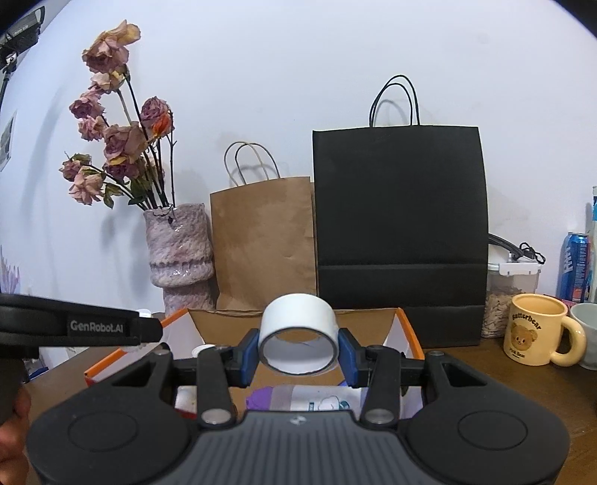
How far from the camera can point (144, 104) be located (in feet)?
1.132

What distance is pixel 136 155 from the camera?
380 mm

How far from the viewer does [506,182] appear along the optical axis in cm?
39.8

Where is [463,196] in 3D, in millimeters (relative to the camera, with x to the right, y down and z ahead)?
(229, -103, 330)

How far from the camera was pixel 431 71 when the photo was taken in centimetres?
38.5

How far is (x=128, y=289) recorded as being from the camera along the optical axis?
2.274 feet

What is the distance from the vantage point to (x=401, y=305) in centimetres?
38.7

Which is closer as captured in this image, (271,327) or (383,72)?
(271,327)

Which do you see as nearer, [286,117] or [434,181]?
[434,181]

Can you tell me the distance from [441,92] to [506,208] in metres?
0.252

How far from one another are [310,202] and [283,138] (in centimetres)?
15.4

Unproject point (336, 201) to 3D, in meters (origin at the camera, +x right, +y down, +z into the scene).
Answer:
(0.053, -0.097, 0.387)

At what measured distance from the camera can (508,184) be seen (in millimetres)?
398

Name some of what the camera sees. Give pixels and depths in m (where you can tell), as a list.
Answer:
- smooth white tape roll (298, 337)
- open cardboard box (410, 331): 0.287 m

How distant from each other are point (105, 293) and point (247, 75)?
2.461 ft

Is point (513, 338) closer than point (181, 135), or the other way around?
point (513, 338)

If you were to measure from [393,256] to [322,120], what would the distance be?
0.949 ft

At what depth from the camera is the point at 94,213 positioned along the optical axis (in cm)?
67.9
